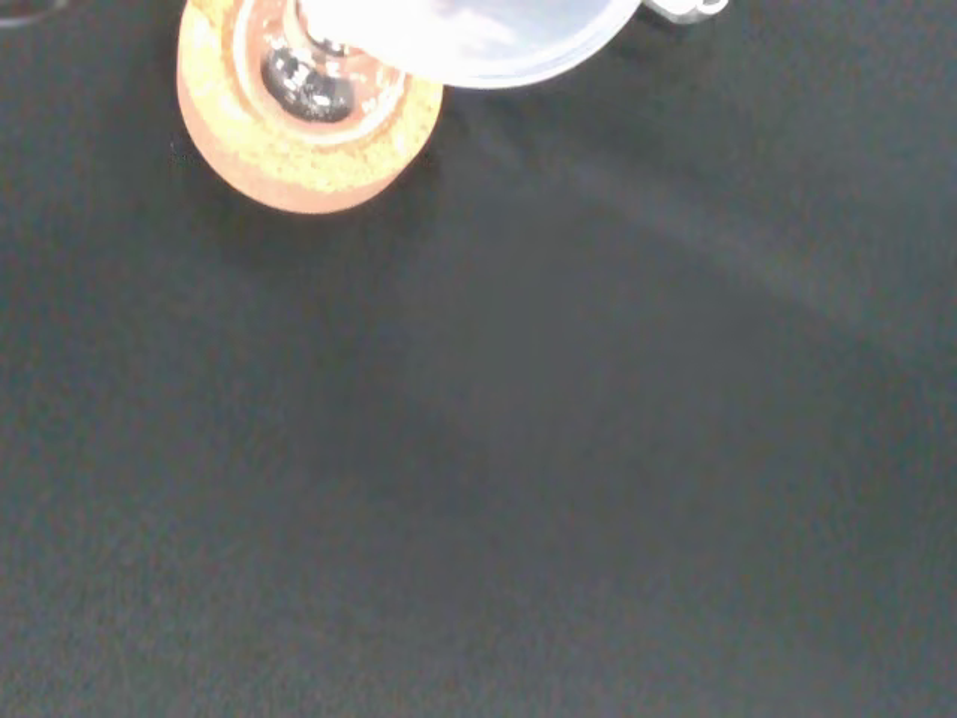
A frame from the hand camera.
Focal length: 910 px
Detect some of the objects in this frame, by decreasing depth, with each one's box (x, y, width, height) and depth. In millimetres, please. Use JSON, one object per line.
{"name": "clear glass object", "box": [232, 0, 176, 145], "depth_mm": 278}
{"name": "round wooden object", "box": [176, 0, 267, 214], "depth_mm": 274}

